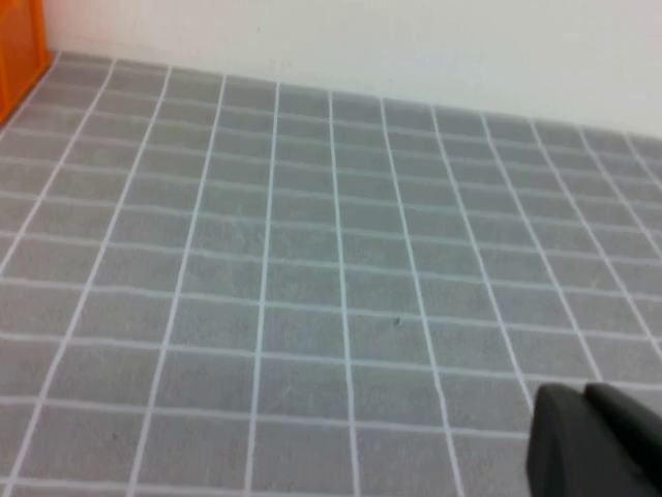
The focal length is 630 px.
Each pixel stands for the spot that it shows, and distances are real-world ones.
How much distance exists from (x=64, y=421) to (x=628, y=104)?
579 millimetres

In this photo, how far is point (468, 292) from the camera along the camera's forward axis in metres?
0.419

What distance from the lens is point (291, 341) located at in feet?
1.178

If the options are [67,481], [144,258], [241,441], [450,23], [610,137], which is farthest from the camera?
[610,137]

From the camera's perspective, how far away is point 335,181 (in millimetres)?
491

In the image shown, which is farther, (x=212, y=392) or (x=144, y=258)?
(x=144, y=258)

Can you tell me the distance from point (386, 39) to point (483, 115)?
12.6 cm

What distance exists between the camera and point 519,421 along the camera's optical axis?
1.129 ft

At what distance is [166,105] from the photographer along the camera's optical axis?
532mm

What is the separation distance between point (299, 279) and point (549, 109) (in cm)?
36.5

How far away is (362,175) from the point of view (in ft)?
1.655

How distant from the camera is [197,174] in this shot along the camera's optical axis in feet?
1.528

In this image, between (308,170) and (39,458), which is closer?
(39,458)

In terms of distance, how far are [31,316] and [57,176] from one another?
13.2 centimetres

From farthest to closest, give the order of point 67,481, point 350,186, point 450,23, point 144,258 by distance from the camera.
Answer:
point 450,23
point 350,186
point 144,258
point 67,481

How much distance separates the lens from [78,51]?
574 mm

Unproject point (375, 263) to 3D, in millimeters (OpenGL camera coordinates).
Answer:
(32, -1, -424)

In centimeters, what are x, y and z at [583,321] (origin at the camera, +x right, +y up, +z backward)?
(16.8, -3.9, -41.6)

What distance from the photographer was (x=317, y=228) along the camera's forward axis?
44.2 cm

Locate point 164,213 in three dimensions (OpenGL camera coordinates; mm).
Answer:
(-111, 33, -425)

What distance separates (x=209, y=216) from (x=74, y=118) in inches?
6.08

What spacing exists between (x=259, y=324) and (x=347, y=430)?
8.2cm

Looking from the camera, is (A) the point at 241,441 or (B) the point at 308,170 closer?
(A) the point at 241,441
